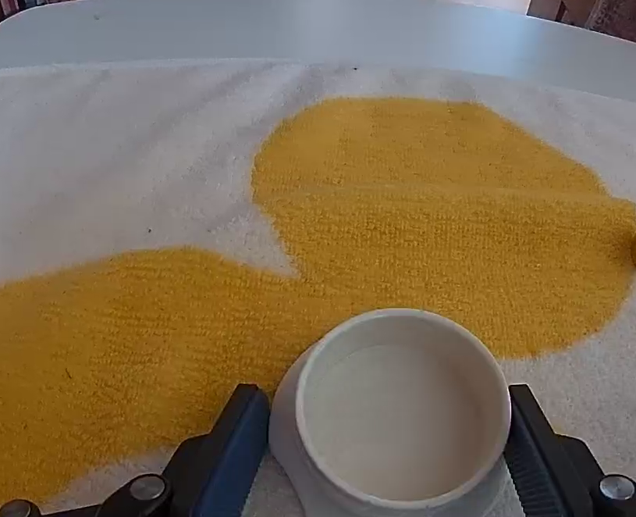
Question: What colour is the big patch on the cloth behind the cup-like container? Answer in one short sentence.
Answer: The big patch is mustard yellow.

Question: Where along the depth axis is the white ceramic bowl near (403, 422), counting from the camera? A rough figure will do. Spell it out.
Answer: eleven centimetres

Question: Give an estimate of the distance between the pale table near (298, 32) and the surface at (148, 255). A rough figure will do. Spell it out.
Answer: nineteen centimetres

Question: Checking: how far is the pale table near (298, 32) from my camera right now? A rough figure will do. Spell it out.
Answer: twenty-eight centimetres

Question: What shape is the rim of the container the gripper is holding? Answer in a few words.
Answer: Round, like a circle.

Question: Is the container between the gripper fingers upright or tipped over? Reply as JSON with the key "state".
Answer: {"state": "upright"}

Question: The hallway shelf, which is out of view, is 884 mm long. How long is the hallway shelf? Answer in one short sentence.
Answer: The hallway shelf is 884 mm long.

